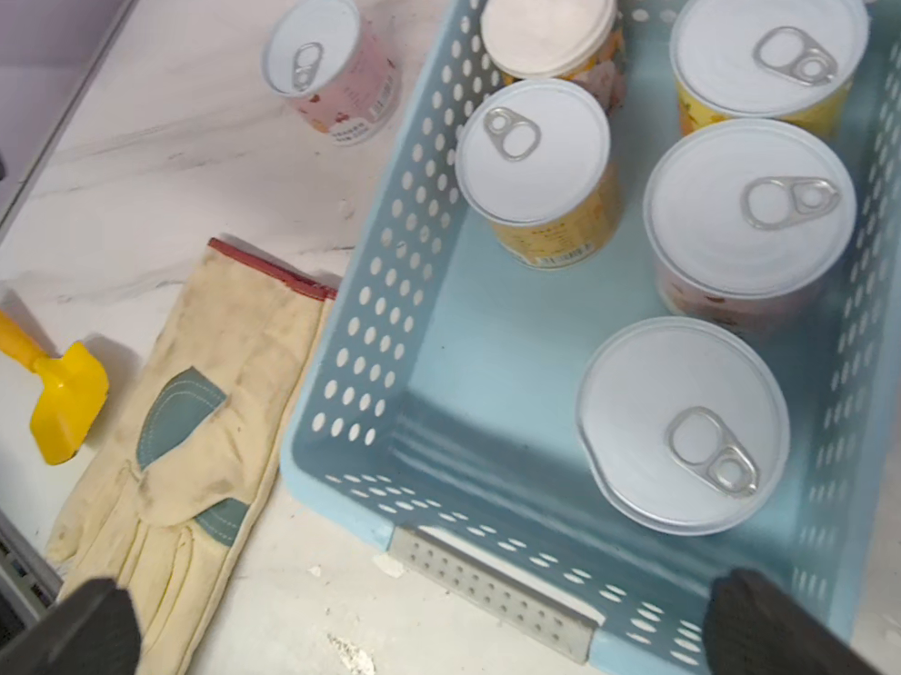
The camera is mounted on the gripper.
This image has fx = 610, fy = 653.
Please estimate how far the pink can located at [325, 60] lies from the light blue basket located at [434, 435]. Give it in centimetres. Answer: 22 cm
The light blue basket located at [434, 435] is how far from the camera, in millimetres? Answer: 333 mm
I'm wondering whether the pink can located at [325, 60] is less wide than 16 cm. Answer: yes
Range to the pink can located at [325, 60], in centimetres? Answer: 38 cm
